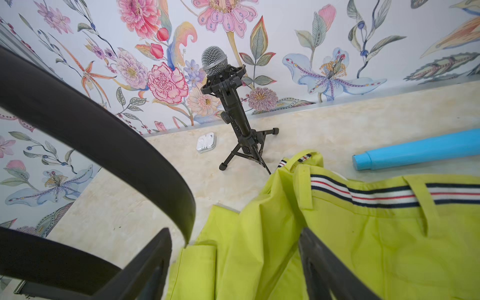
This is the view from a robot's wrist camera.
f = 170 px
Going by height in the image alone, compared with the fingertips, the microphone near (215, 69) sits higher.
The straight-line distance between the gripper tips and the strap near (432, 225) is 21 centimetres.
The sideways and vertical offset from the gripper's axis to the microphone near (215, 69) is 4 centimetres left and 6 centimetres up.
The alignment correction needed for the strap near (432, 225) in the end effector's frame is 19 centimetres right and 5 centimetres down.
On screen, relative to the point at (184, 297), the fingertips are higher.
